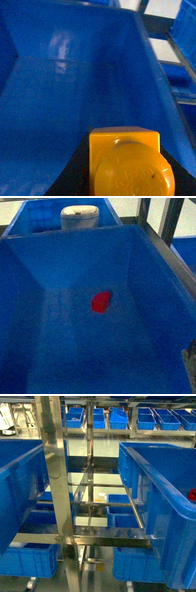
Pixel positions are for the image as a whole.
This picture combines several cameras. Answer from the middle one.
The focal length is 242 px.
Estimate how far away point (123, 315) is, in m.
0.584
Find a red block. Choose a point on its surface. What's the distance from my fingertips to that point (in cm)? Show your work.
Where the fingertips would meet: at (84, 343), depth ≈ 10.1 cm
Red block: at (101, 301), depth ≈ 58.6 cm
Forward = object depth - fingertip depth = 58.6 - 10.1 = 48.5 cm
Right of the fingertips ≈ 8.2 cm
Down from the fingertips ≈ 0.7 cm
Distance = √(forward² + right² + down²) = √(48.5² + 8.2² + 0.7²) = 49.2 cm
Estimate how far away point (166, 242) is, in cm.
101.3
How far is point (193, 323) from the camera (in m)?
0.328
